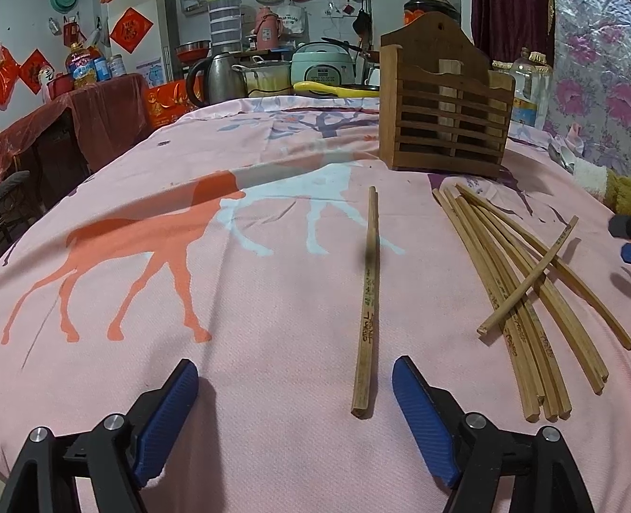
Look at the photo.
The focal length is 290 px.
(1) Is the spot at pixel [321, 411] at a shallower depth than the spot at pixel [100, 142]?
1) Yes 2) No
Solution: 1
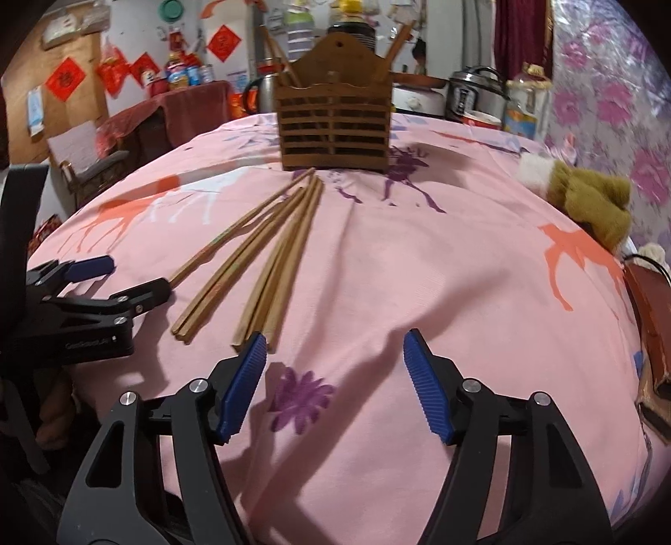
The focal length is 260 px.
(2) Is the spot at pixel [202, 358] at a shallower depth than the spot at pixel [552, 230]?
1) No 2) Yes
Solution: 2
